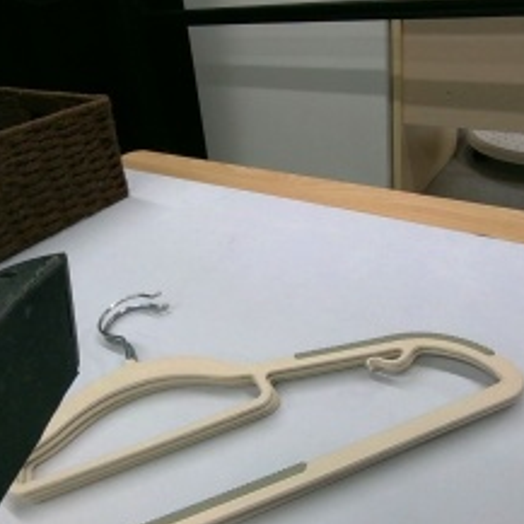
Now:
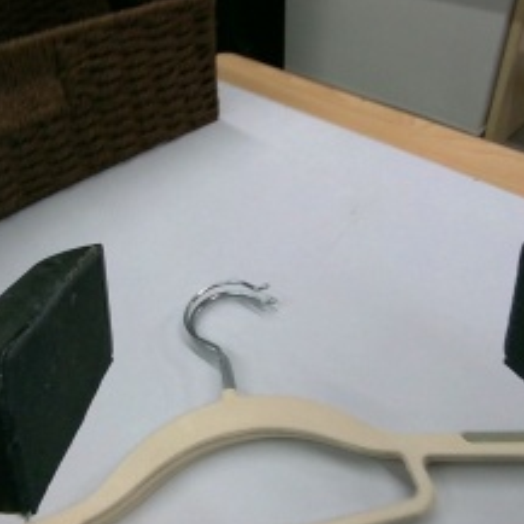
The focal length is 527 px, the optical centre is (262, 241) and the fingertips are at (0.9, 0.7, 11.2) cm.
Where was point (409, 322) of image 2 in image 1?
[269, 302]
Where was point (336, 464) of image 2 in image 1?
[210, 396]
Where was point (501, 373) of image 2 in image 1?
[338, 324]
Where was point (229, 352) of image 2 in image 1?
[133, 342]
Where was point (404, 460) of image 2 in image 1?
[253, 377]
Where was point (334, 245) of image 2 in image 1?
[215, 264]
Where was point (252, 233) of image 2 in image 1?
[153, 266]
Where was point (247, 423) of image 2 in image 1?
[141, 377]
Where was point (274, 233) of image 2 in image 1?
[170, 263]
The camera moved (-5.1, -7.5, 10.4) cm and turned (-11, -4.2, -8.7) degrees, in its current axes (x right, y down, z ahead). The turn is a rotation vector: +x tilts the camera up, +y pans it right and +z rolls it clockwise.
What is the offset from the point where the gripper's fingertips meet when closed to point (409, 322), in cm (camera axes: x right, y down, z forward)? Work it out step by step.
In image 1: (269, 302)
Lens distortion: small
Without the rotation = (269, 302) rotated by (11, 4.2, 8.7) degrees = (306, 204)
Disparity in y = 204 - 322 = -118 px
Pixels from centre = 204 - 241 = -37 px
Depth = (focal length × move down - pixels from centre × move ahead) / disparity = (527 × (-7.5) - (-37) × 10.4) / (-118) = (-3952.5 - (-384.8)) / (-118) = -3567.7 / (-118) = 30.2 cm
Right of the camera = (x - centre x) × depth / focal length = (409 - 262) × 30.2 / 527 = 8.4 cm
Down from the camera = (y - centre y) × depth / focal length = (322 - 241) × 30.2 / 527 = 4.6 cm
From the fingertips = (right, down, depth) - fingertips = (8.4, 4.6, 30.2) - (0.9, 0.7, 11.2) = (7.5, 3.9, 19.0) cm
Would closing now pinch that exact spot? no
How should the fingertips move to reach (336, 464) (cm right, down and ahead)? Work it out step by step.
In image 1: (210, 396)
Lens distortion: small
Without the rotation = (210, 396) rotated by (11, 4.2, 8.7) degrees = (236, 284)
Disparity in y = 284 - 464 = -180 px
Pixels from centre = 284 - 241 = 43 px
Depth = (focal length × move down - pixels from centre × move ahead) / disparity = (527 × (-7.5) - 43 × 10.4) / (-180) = (-3952.5 - 447.2) / (-180) = -4399.7 / (-180) = 24.4 cm
Right of the camera = (x - centre x) × depth / focal length = (336 - 262) × 24.4 / 527 = 3.4 cm
Down from the camera = (y - centre y) × depth / focal length = (464 - 241) × 24.4 / 527 = 10.3 cm
From the fingertips = (right, down, depth) - fingertips = (3.4, 10.3, 24.4) - (0.9, 0.7, 11.2) = (2.5, 9.6, 13.2) cm
Would closing now pinch that exact spot? no
